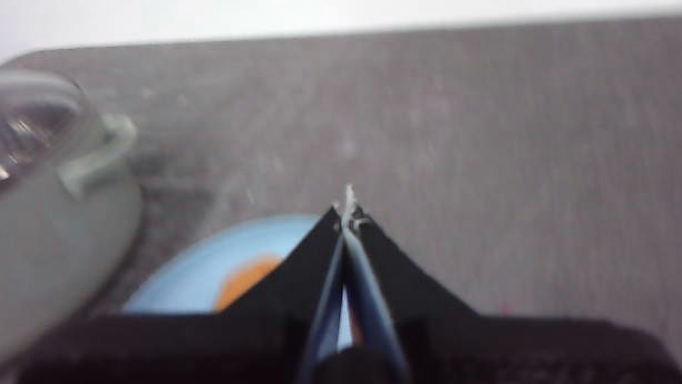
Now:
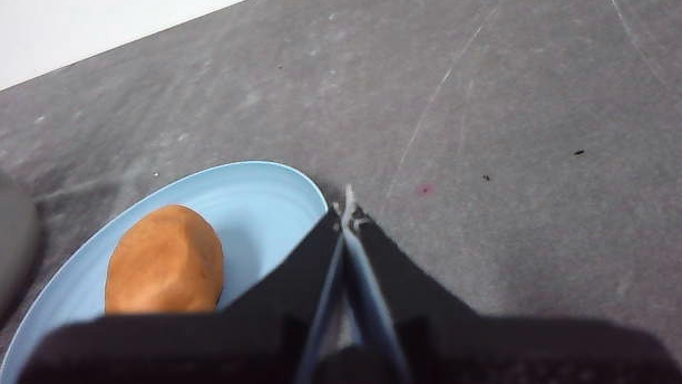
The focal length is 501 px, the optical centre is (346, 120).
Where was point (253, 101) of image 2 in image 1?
[350, 149]
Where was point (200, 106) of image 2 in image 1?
[298, 136]
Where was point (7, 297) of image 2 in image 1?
[106, 280]
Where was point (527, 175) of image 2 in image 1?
hidden
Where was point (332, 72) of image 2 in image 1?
[431, 146]
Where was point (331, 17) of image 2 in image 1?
[437, 83]
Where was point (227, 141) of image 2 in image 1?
[320, 185]
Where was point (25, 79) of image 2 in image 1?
[136, 44]
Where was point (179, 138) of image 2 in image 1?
[275, 166]
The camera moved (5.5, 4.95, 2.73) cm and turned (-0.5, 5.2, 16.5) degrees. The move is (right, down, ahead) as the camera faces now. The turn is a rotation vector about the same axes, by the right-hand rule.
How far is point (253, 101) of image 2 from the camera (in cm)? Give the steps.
Match in image 1: (350, 149)
Lens distortion: small
Without the rotation = (350, 149) rotated by (0.5, -5.2, -16.5) degrees = (313, 149)
Parallax in x = 313 - 253 = 60 px
Pixels from centre = 313 - 346 = -33 px
Depth = (focal length · move right - pixels from centre · move ahead) / parallax = (501 · 5.5 - (-33) · 2.73) / 60 = (2755.5 - (-90.09)) / 60 = 2845.59 / 60 = 47.4 cm
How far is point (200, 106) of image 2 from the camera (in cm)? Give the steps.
Match in image 1: (298, 136)
Lens distortion: small
Without the rotation = (298, 136) rotated by (0.5, -5.2, -16.5) degrees = (258, 152)
Parallax in x = 258 - 200 = 58 px
Pixels from centre = 258 - 346 = -88 px
Depth = (focal length · move right - pixels from centre · move ahead) / parallax = (501 · 5.5 - (-88) · 2.73) / 58 = (2755.5 - (-240.24)) / 58 = 2995.74 / 58 = 51.7 cm
